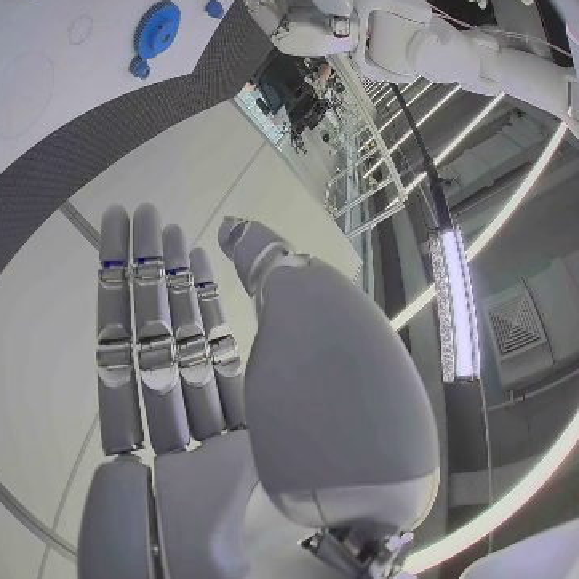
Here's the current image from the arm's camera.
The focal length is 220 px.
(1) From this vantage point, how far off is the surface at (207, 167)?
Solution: Approximately 117.2 centimetres.
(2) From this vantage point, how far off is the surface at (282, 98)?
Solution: Approximately 160.6 centimetres.
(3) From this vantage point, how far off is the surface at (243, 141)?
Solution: Approximately 124.6 centimetres.
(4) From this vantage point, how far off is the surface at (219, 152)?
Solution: Approximately 120.0 centimetres.
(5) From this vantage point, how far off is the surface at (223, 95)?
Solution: Approximately 52.6 centimetres.
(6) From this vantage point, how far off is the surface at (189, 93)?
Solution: Approximately 34.6 centimetres.
